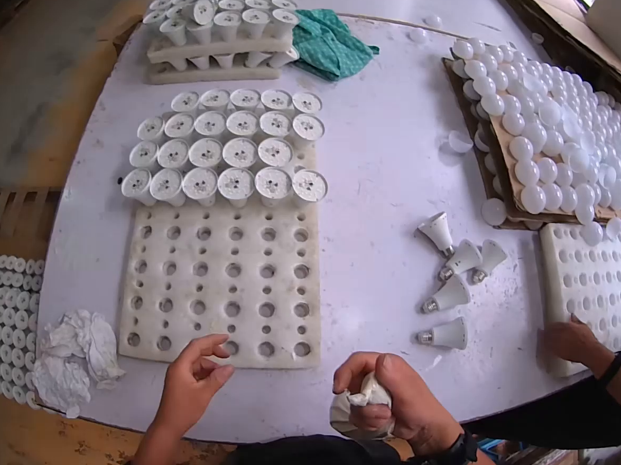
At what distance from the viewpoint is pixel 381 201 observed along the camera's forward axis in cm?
68.2

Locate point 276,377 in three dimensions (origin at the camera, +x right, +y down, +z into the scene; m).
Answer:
(-0.057, 0.251, 0.521)

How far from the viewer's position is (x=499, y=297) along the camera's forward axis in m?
0.634

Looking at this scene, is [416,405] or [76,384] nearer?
[416,405]

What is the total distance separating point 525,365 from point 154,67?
3.901 feet

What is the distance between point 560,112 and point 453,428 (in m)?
0.874

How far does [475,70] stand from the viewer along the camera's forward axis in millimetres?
741

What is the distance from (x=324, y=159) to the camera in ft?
2.311

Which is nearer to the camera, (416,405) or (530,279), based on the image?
(416,405)

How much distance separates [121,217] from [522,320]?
36.45 inches

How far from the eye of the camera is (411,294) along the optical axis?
2.045ft

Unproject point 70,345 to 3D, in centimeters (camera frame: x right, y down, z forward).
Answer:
(-43.6, 20.8, 44.6)

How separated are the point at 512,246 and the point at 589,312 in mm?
284

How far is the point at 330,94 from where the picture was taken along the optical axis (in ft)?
2.590

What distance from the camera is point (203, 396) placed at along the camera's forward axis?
1.078 feet

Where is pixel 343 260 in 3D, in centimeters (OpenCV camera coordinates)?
(6.4, 5.4, 62.9)

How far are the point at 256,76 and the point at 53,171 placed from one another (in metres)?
1.354

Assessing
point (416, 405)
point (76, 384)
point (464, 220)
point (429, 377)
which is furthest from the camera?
point (464, 220)

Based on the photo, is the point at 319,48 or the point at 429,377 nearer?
the point at 429,377

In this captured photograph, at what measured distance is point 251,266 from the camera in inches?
22.70

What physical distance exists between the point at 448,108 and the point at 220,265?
74.0 centimetres

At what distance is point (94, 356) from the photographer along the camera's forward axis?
0.465 metres

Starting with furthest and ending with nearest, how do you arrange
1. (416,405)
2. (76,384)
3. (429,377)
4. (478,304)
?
(478,304)
(429,377)
(76,384)
(416,405)
